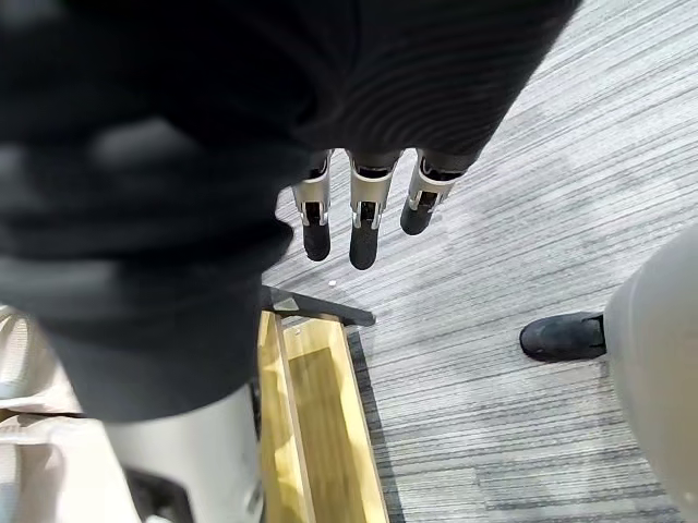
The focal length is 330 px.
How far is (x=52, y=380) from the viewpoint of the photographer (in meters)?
0.281

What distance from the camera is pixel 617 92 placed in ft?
1.686

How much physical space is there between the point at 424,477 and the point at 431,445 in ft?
0.183

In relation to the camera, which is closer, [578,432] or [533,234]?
[578,432]

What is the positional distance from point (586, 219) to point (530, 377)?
25.8 cm

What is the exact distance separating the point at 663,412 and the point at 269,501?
1.216ft

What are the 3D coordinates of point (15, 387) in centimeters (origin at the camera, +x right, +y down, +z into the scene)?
(-27.6, 9.7, 27.8)

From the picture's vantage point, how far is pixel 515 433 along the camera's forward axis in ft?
1.663

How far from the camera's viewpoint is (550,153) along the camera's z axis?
0.548m

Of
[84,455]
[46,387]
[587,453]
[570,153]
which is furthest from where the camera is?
[570,153]

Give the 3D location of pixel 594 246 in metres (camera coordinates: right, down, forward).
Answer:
(0.384, -0.041, 0.494)

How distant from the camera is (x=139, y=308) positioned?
49 mm

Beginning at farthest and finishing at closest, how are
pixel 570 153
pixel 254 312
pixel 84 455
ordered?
pixel 570 153
pixel 84 455
pixel 254 312

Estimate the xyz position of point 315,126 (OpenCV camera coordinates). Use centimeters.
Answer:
(-0.4, -2.8, 6.2)

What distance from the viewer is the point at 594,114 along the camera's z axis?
0.524 m

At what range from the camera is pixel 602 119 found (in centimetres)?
51.8

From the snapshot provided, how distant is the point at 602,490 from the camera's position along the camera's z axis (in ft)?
1.458

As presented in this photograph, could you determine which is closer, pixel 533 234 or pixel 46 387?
pixel 46 387

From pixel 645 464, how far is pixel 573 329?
0.634ft

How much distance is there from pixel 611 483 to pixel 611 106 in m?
0.558

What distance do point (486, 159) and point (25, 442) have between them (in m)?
0.707

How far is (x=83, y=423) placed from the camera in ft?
0.834

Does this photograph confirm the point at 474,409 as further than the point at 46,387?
Yes
